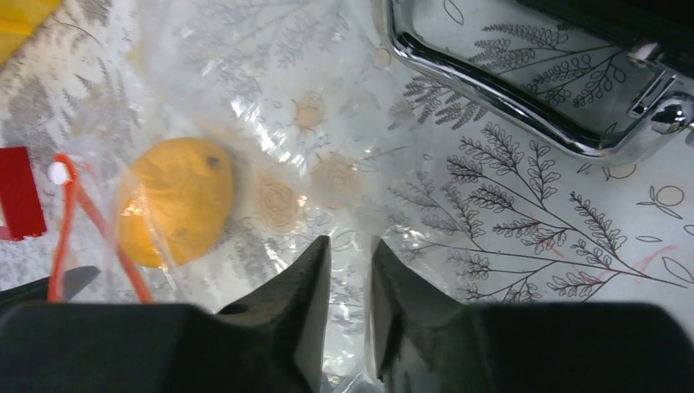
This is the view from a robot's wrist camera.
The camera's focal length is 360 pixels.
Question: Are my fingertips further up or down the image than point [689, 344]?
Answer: up

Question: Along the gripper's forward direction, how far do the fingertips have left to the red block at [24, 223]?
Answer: ~14.4 cm

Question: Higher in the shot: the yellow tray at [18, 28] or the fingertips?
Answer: the yellow tray at [18, 28]

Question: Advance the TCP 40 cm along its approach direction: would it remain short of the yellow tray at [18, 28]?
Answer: nope

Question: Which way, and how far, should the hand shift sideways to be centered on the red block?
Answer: left: 35.5 cm

